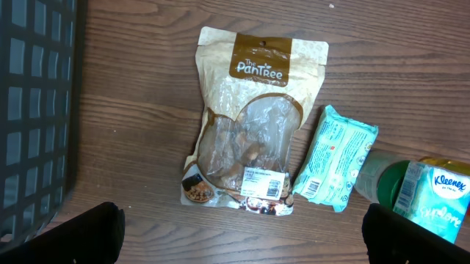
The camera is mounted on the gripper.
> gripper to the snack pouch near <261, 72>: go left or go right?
right
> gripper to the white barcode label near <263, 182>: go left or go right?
right
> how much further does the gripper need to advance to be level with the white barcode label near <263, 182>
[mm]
160 mm
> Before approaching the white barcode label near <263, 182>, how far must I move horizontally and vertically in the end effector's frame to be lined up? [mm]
right 33 mm; down 107 mm
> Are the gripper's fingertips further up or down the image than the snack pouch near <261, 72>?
down
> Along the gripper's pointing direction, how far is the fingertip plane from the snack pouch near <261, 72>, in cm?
20.9 cm
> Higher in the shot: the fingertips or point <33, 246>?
the fingertips
